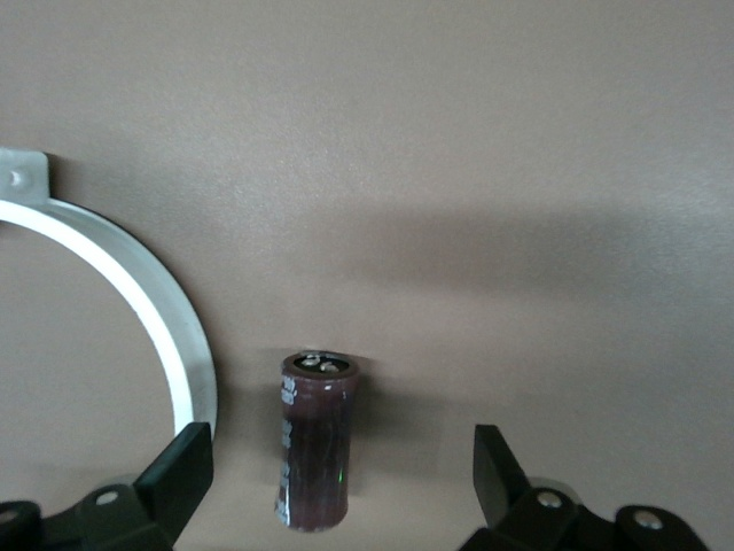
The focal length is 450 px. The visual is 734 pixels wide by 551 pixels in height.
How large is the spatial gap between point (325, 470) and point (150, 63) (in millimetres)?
169

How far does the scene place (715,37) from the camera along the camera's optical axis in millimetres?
153

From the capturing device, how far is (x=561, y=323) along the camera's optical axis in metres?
0.17

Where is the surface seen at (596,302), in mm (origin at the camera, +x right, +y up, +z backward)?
(87, -8, -170)

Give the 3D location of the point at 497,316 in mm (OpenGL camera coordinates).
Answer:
(49, -14, -174)

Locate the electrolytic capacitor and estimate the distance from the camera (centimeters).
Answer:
(318,442), 15.9 centimeters

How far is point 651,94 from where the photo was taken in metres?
0.16

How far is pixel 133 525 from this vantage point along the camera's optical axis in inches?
3.54

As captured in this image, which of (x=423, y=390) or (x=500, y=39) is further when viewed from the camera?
(x=423, y=390)

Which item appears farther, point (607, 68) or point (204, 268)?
point (204, 268)

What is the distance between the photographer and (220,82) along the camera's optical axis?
170mm

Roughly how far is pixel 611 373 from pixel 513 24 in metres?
0.14

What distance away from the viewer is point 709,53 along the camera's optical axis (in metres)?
0.15

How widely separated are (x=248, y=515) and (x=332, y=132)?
16.9 centimetres

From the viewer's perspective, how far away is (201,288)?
0.18 metres

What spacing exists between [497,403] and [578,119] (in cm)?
11.2

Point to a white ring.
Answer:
(150, 309)

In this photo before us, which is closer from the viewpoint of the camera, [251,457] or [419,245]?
[419,245]

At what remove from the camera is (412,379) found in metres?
0.18
